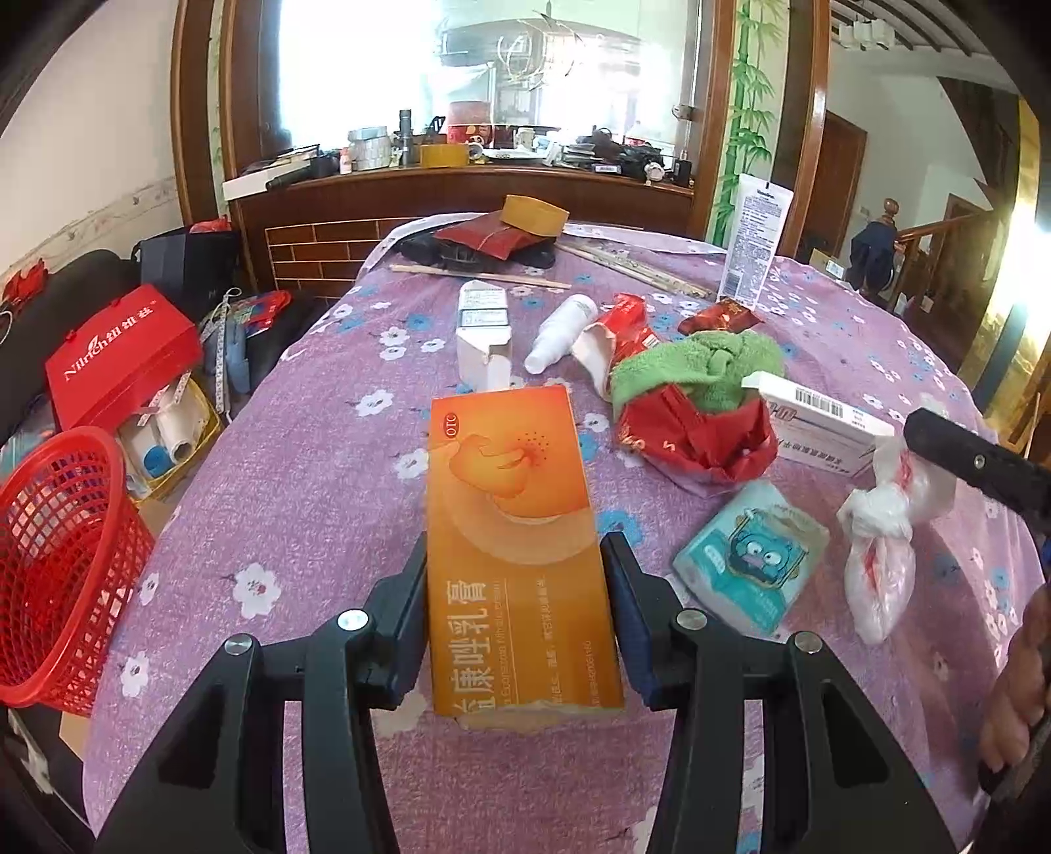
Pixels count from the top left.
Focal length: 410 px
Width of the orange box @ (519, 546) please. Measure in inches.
My estimate is 1.8 inches.
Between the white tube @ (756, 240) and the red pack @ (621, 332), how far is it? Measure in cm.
Looks like 23.5 centimetres.
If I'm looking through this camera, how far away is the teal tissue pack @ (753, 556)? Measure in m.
The depth is 0.151 metres.
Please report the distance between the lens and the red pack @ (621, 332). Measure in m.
Depth: 0.241 metres.
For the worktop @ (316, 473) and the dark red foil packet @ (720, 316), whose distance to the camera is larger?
The dark red foil packet is deeper.
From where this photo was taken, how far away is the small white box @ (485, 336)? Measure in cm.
It's about 24.4 centimetres away.
